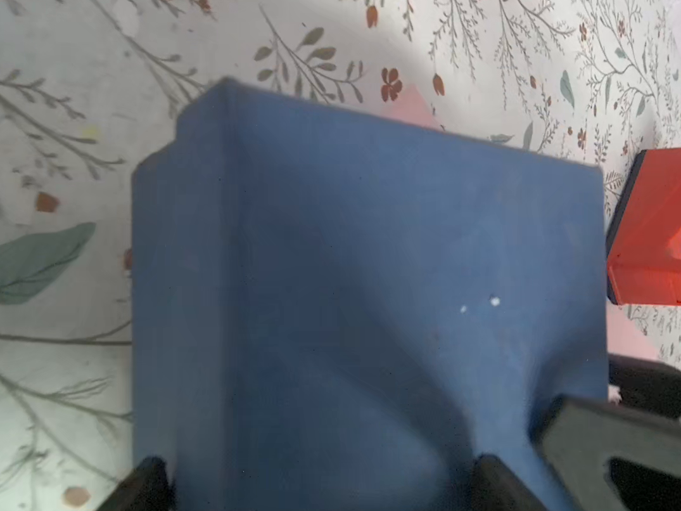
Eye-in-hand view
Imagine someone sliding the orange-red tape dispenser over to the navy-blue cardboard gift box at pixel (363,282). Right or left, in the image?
Left.

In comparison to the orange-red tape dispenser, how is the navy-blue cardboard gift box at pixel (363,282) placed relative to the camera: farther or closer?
Closer.

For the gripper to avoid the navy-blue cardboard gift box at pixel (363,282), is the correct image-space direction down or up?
Down.

